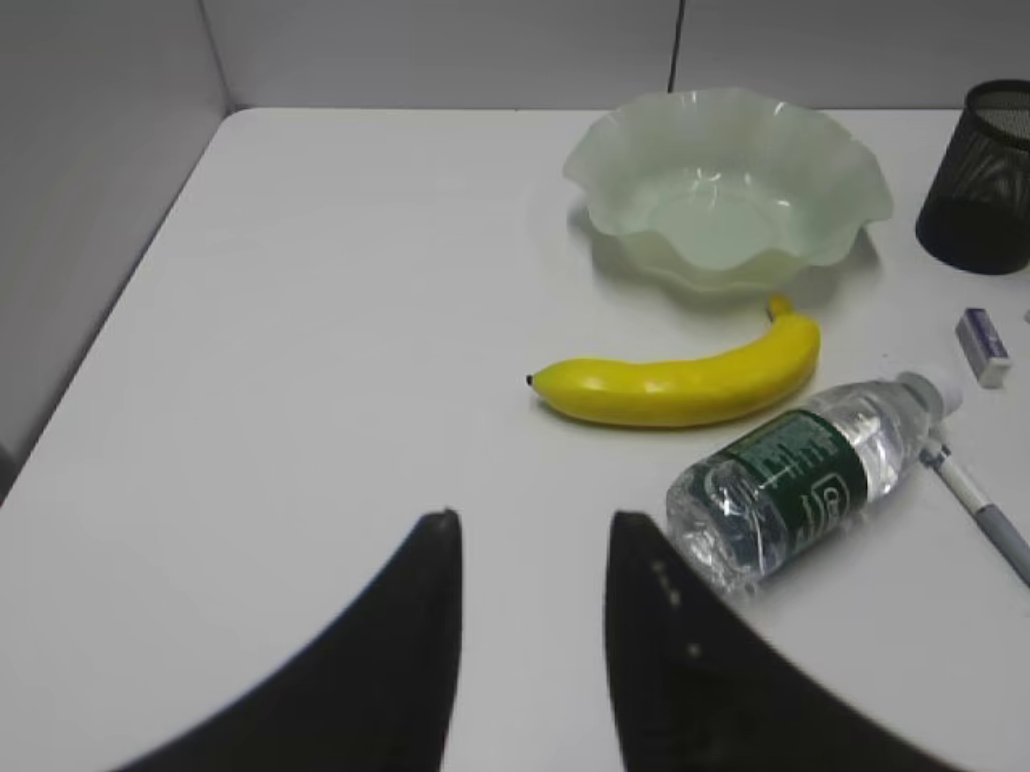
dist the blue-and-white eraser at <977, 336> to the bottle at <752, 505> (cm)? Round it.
I get 22 centimeters.
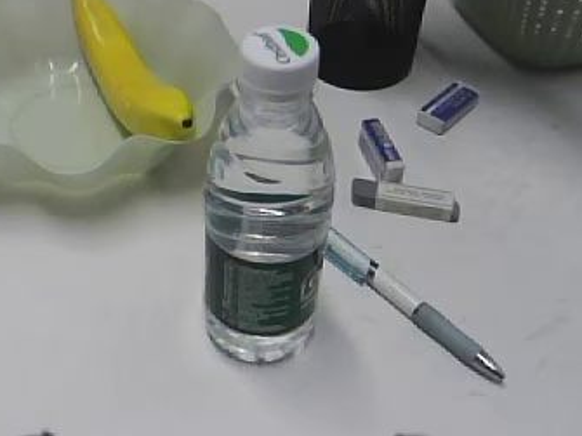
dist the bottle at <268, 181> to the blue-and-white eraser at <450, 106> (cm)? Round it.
I get 27 centimeters.
